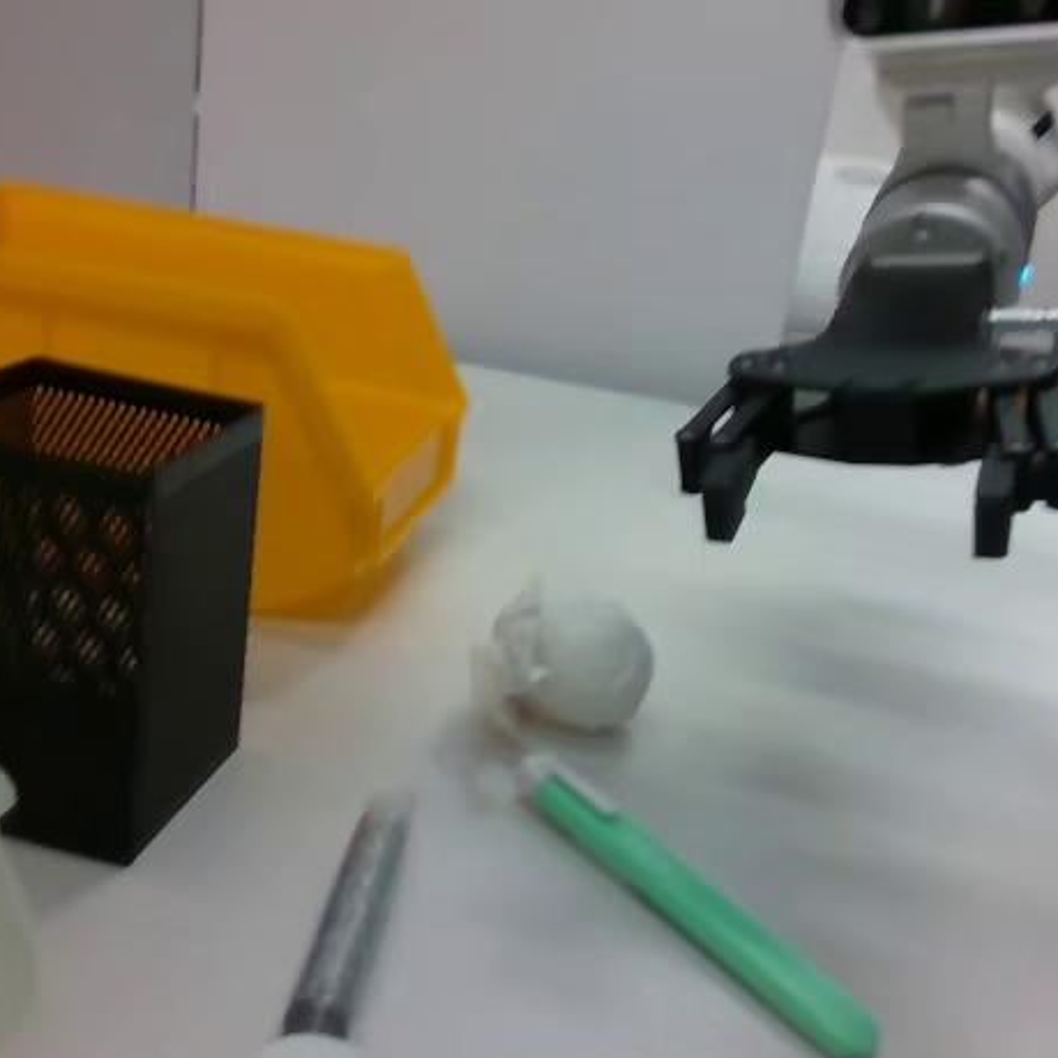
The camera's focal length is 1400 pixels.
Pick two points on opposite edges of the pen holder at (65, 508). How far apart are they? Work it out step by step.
Real size ≈ 13.3 cm
Edges: (38, 842), (75, 367)
Size in the image = √((75 - 38)² + (842 - 367)²) = 476 px
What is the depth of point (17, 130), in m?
0.75
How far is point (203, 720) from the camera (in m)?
0.39
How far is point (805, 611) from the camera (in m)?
0.59
